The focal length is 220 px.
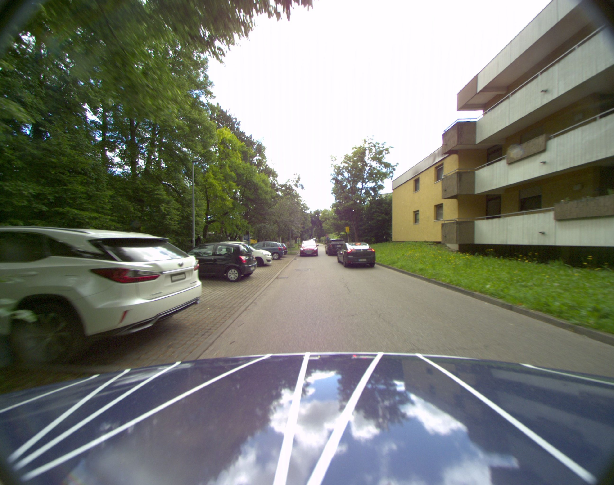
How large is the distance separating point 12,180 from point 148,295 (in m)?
12.1

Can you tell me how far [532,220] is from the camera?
8764 mm

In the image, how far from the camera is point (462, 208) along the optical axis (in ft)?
42.6

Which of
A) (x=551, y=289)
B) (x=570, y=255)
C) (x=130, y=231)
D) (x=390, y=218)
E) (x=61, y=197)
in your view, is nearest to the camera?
(x=551, y=289)

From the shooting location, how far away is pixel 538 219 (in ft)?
28.0

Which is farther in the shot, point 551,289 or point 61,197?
point 61,197

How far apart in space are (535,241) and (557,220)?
1.15 m

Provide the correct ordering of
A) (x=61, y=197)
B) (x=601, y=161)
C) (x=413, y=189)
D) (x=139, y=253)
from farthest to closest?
(x=413, y=189) → (x=61, y=197) → (x=601, y=161) → (x=139, y=253)

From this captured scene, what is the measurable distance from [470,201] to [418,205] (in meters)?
4.99

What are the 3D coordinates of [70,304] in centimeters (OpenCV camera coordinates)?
(-268, 67, 243)

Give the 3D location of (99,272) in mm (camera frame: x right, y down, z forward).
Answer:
(-2507, 331, 2588)

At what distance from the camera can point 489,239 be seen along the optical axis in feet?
35.8

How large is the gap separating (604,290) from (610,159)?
4.57 metres

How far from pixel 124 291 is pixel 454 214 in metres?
15.8

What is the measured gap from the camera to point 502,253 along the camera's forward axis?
1188 centimetres

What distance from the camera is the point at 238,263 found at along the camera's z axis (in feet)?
26.2

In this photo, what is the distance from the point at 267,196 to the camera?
24.7 meters

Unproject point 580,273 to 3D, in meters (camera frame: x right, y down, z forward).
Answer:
(8.63, 0.90, 6.82)

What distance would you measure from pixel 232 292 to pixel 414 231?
16.7m

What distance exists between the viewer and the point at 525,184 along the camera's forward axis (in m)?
10.3

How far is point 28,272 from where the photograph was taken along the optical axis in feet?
8.45

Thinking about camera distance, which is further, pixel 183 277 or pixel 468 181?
pixel 468 181

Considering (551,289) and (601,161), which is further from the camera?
(601,161)
